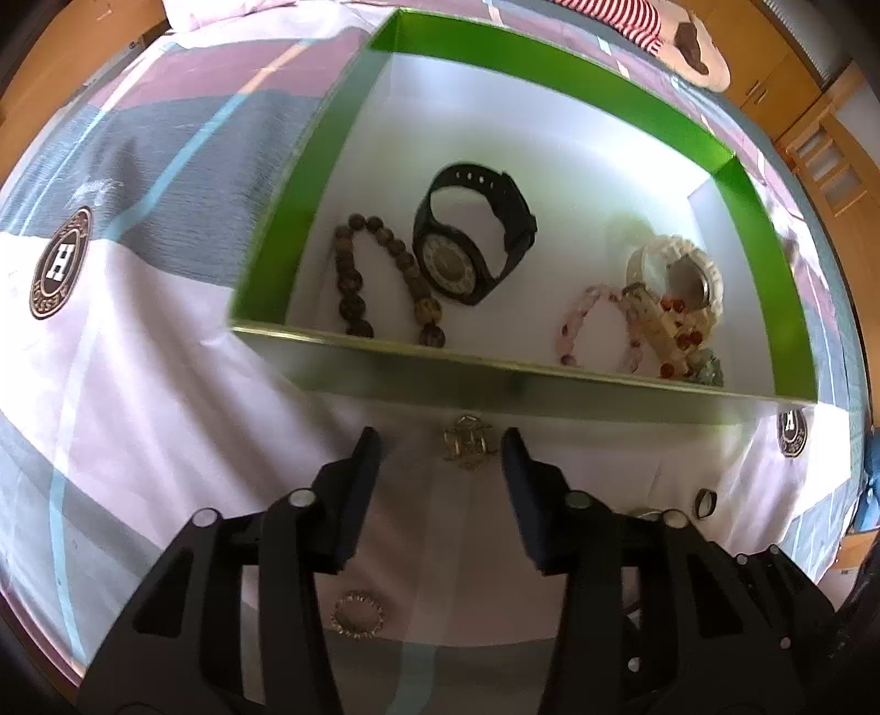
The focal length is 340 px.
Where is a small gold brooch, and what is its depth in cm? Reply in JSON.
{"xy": [468, 443], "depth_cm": 12.8}
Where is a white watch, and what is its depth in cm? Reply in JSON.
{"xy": [682, 270], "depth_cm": 15.9}
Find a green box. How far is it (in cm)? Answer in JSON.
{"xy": [308, 182], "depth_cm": 8.9}
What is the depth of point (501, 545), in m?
0.121
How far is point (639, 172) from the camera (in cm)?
21.1
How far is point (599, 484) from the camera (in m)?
0.136
